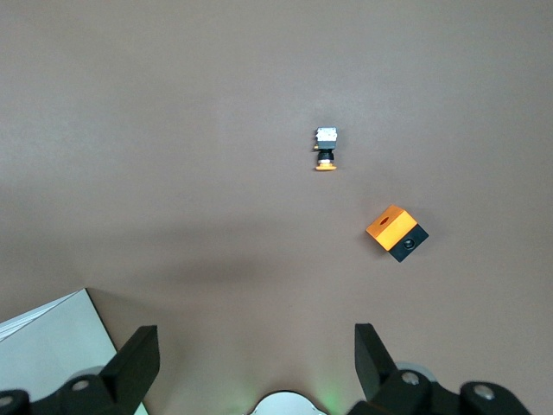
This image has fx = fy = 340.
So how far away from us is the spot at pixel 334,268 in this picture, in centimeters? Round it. 67 centimeters
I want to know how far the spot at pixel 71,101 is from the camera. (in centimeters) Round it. 63 centimeters
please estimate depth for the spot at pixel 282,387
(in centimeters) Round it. 71 centimeters
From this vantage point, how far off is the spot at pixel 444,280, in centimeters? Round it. 67 centimeters
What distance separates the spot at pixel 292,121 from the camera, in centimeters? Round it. 63 centimeters
